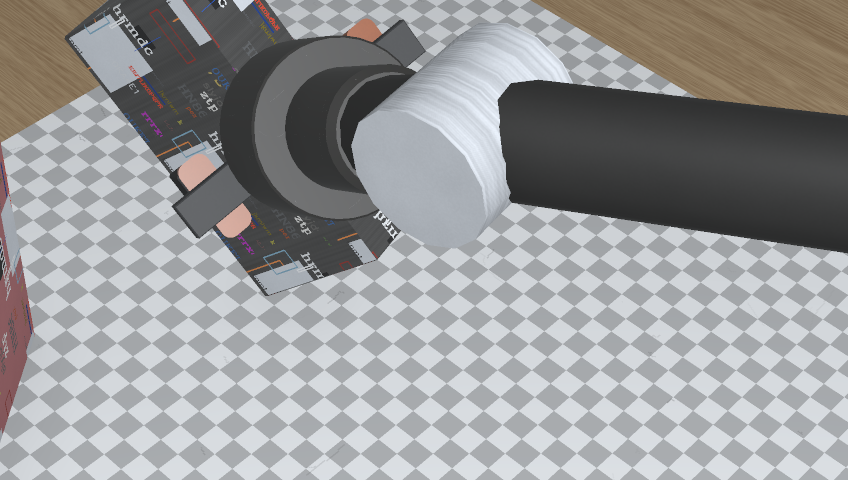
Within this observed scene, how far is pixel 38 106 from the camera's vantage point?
2306 mm

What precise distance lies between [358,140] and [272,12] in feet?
0.804

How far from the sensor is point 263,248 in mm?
821

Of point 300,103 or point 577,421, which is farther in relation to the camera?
point 577,421

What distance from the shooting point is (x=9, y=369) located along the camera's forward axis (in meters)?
0.801

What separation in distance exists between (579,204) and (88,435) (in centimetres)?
36.0

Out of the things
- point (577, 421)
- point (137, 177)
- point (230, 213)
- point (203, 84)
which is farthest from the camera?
point (137, 177)

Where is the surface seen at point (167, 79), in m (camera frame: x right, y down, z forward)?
(-0.119, -0.074, 0.779)

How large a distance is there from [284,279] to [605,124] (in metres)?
0.340

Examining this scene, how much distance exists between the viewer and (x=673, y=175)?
0.506 metres

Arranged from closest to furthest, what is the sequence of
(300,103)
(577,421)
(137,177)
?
(300,103), (577,421), (137,177)

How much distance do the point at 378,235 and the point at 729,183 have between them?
31.1 centimetres

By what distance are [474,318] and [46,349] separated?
0.712 feet

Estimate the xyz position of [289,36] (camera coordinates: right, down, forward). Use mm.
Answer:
(-62, -94, 779)

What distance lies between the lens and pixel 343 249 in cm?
79.2

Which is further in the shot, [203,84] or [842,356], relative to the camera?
[842,356]

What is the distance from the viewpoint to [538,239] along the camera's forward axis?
0.909 meters

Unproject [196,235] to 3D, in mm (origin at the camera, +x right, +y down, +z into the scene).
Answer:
(-95, -2, 704)

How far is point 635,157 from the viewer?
511 millimetres

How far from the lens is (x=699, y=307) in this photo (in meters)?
0.880

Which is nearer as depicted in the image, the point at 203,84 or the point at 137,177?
the point at 203,84

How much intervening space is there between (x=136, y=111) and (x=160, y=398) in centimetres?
14.0

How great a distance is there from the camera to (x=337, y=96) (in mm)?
615
